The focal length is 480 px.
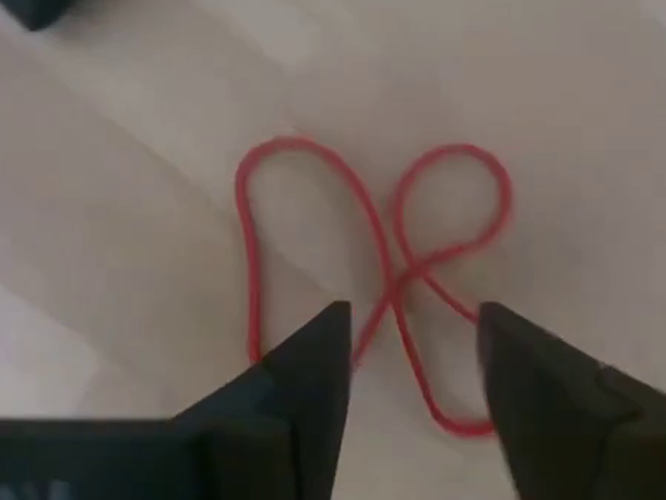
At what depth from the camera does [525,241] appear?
4.36 inches

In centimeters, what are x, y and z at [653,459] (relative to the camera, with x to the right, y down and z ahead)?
(3.3, 2.2, 4.7)

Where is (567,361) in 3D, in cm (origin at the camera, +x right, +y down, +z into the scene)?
(3.7, 1.7, 7.3)

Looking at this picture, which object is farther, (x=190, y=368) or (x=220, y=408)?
(x=190, y=368)

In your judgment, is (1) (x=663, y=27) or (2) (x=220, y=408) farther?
(1) (x=663, y=27)

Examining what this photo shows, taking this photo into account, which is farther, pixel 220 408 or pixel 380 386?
pixel 380 386

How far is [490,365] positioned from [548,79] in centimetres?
6.4

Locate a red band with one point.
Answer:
(390, 287)

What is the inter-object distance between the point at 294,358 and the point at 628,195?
0.282 ft

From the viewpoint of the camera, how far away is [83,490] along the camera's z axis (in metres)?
0.037

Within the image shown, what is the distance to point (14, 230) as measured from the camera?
11.8cm

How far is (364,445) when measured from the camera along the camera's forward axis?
124 millimetres

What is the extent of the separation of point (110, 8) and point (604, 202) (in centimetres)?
11.9

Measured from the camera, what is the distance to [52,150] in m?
0.114

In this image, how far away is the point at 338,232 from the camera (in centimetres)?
11.3

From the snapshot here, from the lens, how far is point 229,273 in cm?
11.7

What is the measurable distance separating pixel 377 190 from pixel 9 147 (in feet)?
0.277

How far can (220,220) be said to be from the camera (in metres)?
0.115
